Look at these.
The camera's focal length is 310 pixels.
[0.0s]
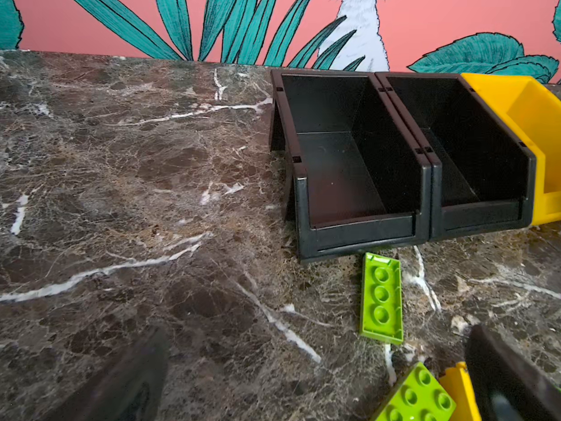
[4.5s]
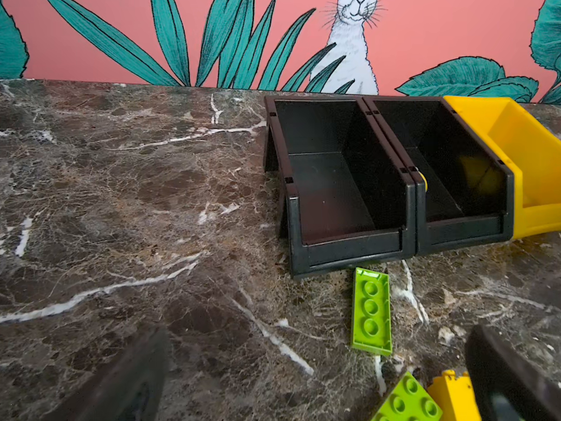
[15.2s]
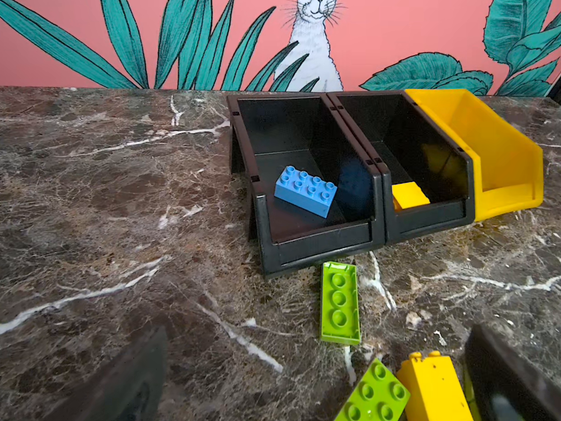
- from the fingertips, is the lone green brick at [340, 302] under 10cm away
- nope
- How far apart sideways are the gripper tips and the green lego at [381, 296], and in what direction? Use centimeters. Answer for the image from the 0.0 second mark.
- right by 5.9cm
